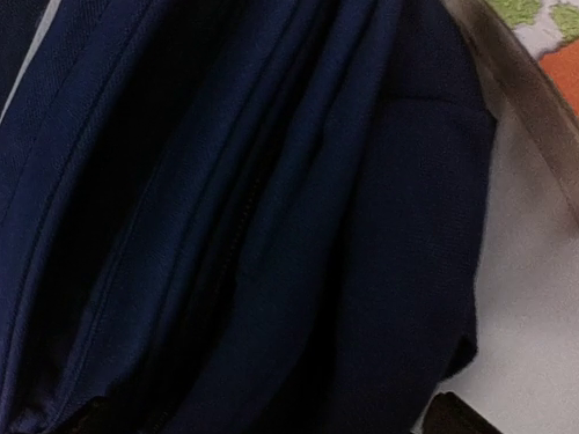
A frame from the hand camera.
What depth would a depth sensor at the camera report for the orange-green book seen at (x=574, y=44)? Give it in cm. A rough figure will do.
9
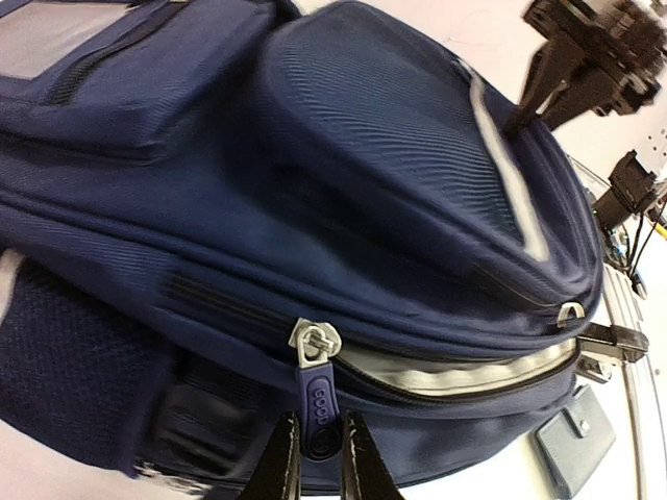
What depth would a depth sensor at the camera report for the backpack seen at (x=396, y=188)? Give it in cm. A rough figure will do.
9
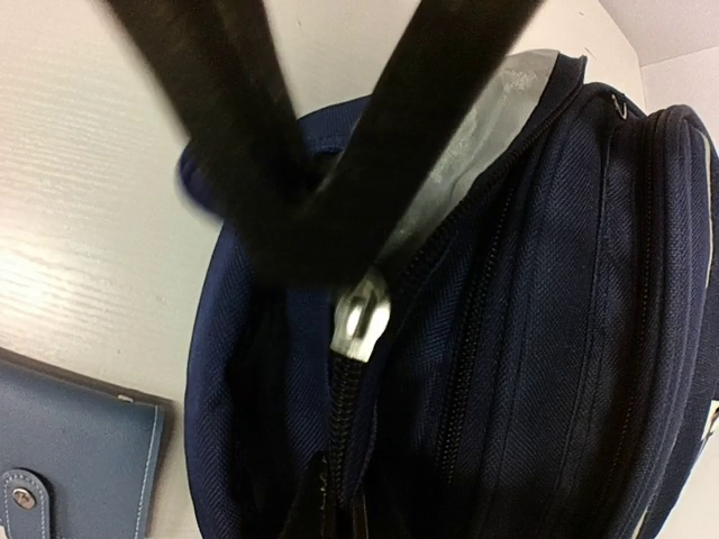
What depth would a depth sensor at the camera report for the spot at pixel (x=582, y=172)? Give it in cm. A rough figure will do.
10
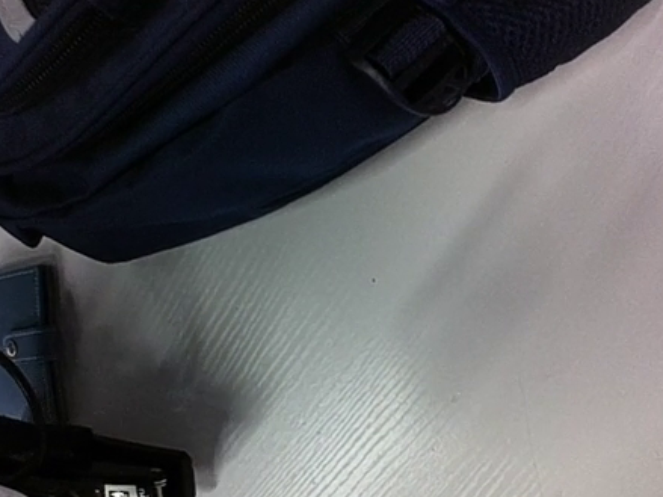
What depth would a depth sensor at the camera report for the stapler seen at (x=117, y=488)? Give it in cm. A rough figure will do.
20
